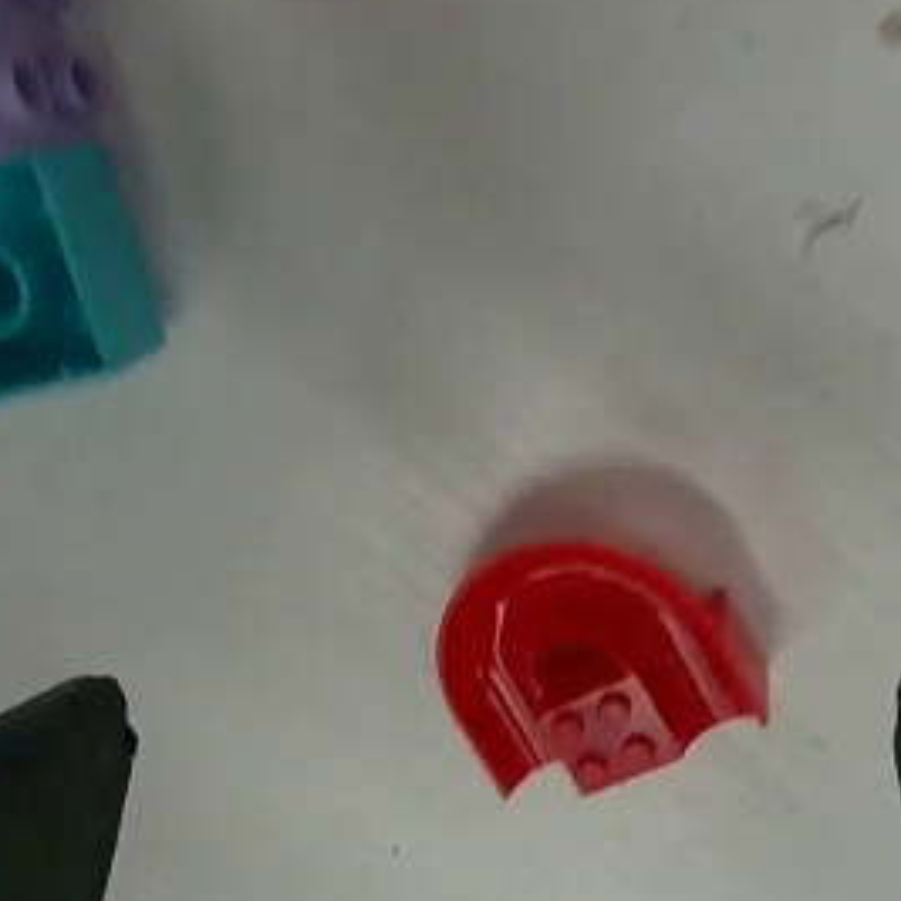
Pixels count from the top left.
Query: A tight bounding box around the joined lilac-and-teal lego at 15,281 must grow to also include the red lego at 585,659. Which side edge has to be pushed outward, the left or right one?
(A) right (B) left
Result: A
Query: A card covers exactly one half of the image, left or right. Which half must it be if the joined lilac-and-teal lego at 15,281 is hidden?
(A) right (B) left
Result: B
